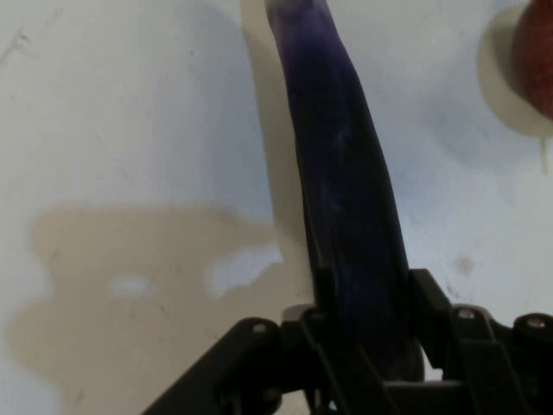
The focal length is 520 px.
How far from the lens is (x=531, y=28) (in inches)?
9.26

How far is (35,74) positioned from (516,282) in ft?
0.816

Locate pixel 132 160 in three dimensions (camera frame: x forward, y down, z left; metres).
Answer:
(0.246, -0.022, 0.068)

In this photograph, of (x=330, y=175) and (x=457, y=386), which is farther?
(x=330, y=175)

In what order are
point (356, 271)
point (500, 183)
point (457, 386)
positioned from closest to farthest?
point (457, 386)
point (356, 271)
point (500, 183)

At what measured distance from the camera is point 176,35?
25.5 centimetres

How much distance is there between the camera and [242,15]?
25.8 cm

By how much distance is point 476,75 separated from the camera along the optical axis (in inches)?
10.33

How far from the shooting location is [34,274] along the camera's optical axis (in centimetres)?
23.8

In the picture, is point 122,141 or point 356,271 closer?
point 356,271

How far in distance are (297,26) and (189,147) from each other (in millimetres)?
82

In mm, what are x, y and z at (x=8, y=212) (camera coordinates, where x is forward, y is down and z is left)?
(240, 2, 122)

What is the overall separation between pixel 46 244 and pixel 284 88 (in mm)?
133

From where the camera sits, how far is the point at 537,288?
0.254 meters

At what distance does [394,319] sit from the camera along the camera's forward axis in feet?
0.540

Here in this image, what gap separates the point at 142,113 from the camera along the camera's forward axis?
24.9 cm

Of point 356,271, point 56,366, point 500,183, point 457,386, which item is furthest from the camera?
point 500,183

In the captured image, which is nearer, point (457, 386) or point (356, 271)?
point (457, 386)

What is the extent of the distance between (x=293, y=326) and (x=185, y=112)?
142mm

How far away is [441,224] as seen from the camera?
0.833 feet

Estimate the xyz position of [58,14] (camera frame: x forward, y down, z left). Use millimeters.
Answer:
(252, -92, 104)

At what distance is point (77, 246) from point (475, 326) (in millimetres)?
179
